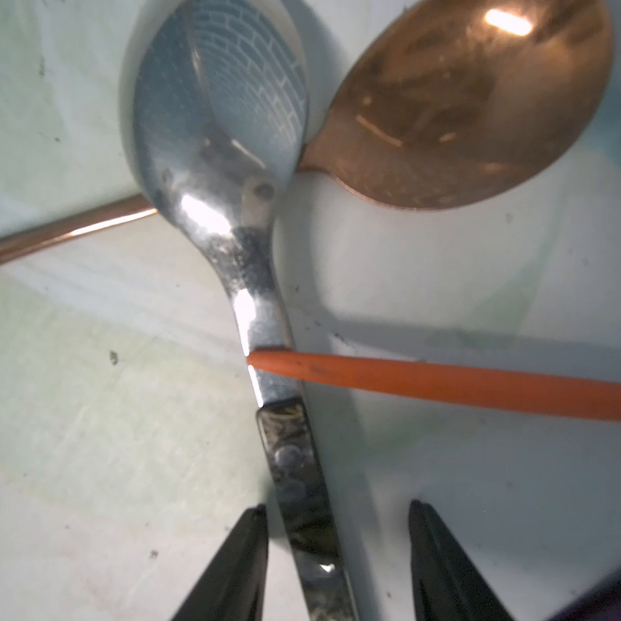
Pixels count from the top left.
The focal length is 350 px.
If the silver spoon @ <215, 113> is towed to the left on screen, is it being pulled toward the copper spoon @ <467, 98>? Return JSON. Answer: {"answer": "no"}
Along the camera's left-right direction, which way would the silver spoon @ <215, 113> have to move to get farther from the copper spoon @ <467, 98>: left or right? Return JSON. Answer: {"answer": "left"}
